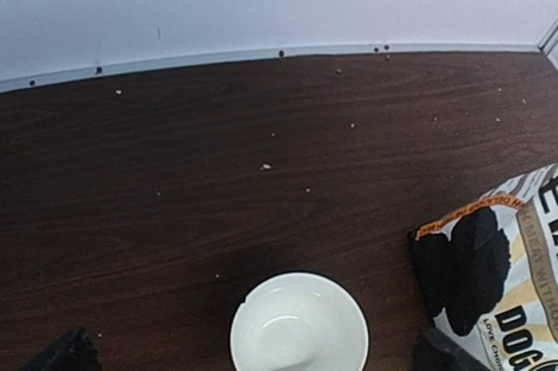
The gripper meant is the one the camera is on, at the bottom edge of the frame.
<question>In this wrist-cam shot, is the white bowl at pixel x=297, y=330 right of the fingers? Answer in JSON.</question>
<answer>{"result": true}</answer>
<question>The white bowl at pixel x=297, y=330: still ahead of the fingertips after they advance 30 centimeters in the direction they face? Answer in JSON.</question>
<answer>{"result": false}</answer>
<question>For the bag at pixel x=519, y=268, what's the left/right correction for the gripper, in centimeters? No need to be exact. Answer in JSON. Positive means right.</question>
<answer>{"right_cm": 20}</answer>
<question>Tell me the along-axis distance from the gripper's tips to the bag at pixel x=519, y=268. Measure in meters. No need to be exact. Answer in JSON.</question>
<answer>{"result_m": 0.12}</answer>
